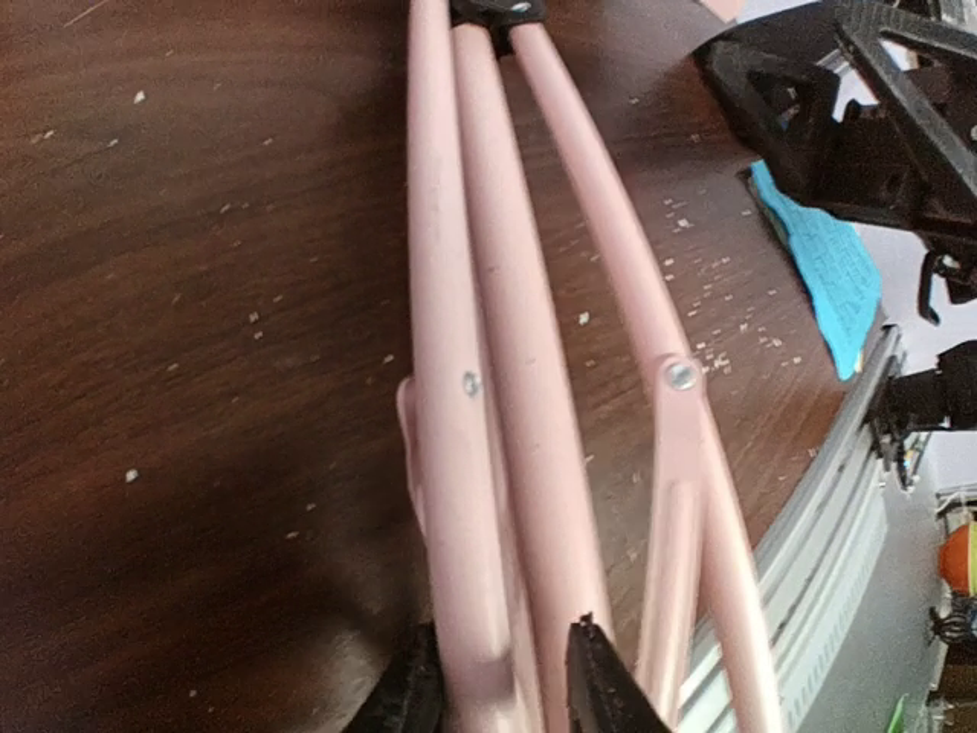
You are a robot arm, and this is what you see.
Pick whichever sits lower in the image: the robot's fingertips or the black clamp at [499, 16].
the robot's fingertips
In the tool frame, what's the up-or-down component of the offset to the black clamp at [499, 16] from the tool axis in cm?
14cm up
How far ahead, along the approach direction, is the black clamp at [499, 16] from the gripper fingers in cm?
14cm
